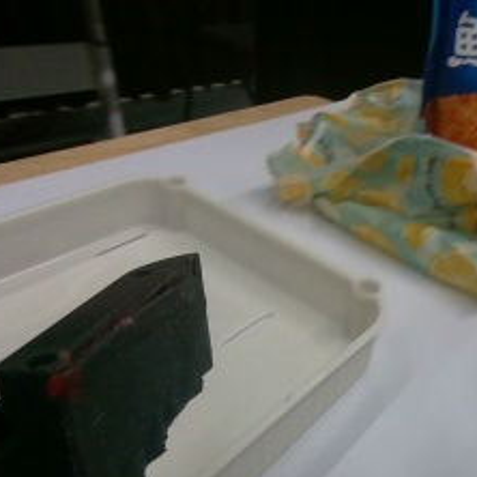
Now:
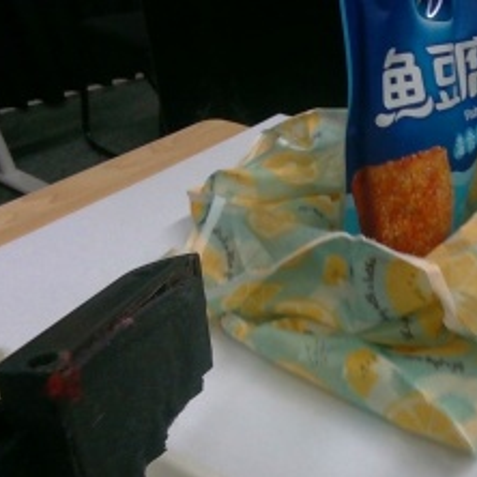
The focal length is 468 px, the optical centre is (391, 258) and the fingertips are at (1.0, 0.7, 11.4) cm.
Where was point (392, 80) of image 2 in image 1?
[463, 35]
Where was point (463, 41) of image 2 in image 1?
out of view
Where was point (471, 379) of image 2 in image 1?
out of view
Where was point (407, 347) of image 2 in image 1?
[450, 228]
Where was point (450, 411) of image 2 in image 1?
[476, 261]
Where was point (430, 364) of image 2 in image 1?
[466, 237]
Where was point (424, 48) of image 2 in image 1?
out of view
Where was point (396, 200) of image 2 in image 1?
[455, 129]
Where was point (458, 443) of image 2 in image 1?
out of view
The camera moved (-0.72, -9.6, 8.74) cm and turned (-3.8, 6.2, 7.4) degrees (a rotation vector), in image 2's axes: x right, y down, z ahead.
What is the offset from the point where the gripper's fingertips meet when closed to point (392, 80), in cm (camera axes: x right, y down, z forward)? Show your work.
Same point in image 1: (463, 35)
Lens distortion: small
With the camera's turn undone = (463, 35) rotated by (3.8, -6.2, -7.4) degrees = (382, -7)
Parallax in y = -7 − 80 = -87 px
Pixels from centre = -7 − 258 = -265 px
Depth = (focal length × move down − pixels from centre × move ahead) / parallax = (468 × (-9.6) − (-265) × 8.74) / (-87) = (-4492.8 − (-2316.1)) / (-87) = -2176.7 / (-87) = 25.0 cm
Right of the camera = (x − centre x) × depth / focal length = (392 − 391) × 25.0 / 468 = 0.1 cm
Down from the camera = (y − centre y) × depth / focal length = (80 − 258) × 25.0 / 468 = -9.5 cm
Offset = (right, down, depth) − fingertips = (0.1, -9.5, 25.0) − (1.0, 0.7, 11.4) = (-0.9, -10.2, 13.6) cm
Would closing now pinch that exact spot? no
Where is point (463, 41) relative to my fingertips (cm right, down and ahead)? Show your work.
Same point in image 1: out of view, so can't triangulate
Depth ≈ 28.8 cm
Right of the camera = (x − centre x) × depth / focal length = (463 − 391) × 28.8 / 468 = 4.4 cm
Down from the camera = (y − centre y) × depth / focal length = (41 − 258) × 28.8 / 468 = -13.4 cm
Offset = (right, down, depth) − fingertips = (4.4, -13.4, 28.8) − (1.0, 0.7, 11.4) = (3.4, -14.1, 17.4) cm
Would closing now pinch that exact spot? no
